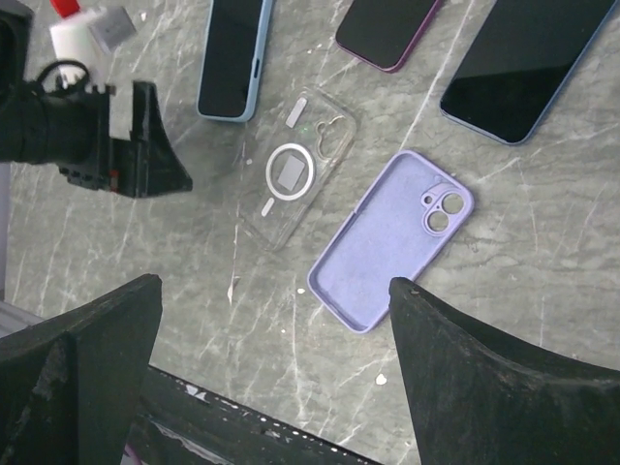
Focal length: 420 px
Input: closer to camera: the spot at pixel 561,364 or the spot at pixel 416,25?
A) the spot at pixel 416,25
B) the spot at pixel 561,364
Output: B) the spot at pixel 561,364
Input: The spot at pixel 602,33 — depth?
A) 28.8 cm
B) 14.1 cm
C) 6.9 cm
Output: A) 28.8 cm
Input: camera to the spot at pixel 571,145 distance pls
A) 60.2 cm
B) 29.7 cm
C) 42.3 cm
D) 85.8 cm
Output: B) 29.7 cm
Input: Give me the depth of the spot at pixel 404,56.
A) 34.9 cm
B) 60.8 cm
Output: A) 34.9 cm
Input: I'd like the distance from the camera to the spot at pixel 310,228.
A) 8.5 cm
B) 39.8 cm
C) 23.8 cm
D) 14.3 cm
Output: B) 39.8 cm
Input: In three-dimensional space, how far apart are the spot at pixel 361,387 and the spot at pixel 404,56?
A) 42.7 cm
B) 63.8 cm
C) 95.5 cm
D) 28.5 cm
Output: D) 28.5 cm
Input: Give me the depth of the spot at pixel 361,387.
A) 69.9 cm
B) 244.7 cm
C) 37.4 cm
D) 130.8 cm
Output: C) 37.4 cm
